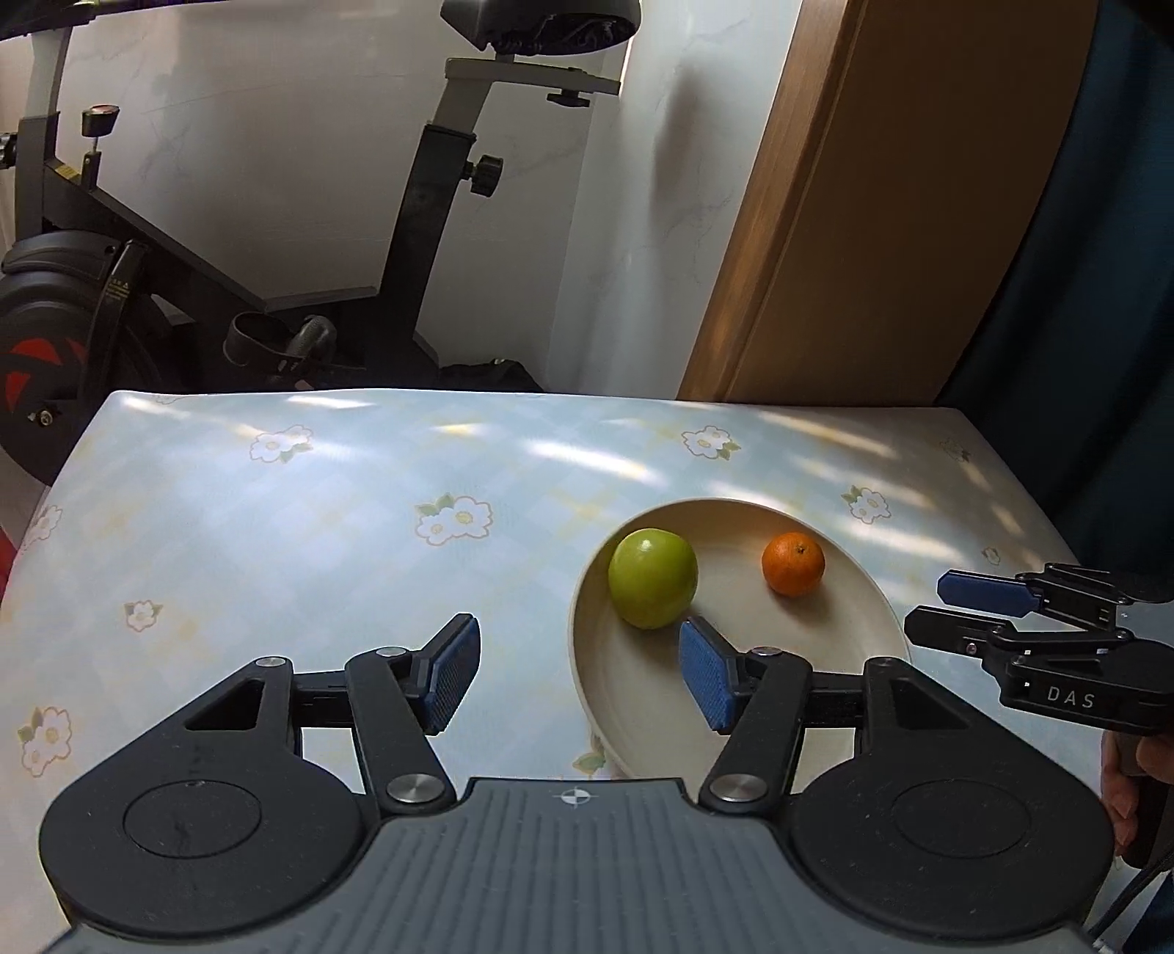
- Judging by the image, which way, down or up, should the plate at (642, 710) go to reach the green apple?
- Up.
- Is the green apple wider than a width of 10 cm? Answer yes or no.
- No.
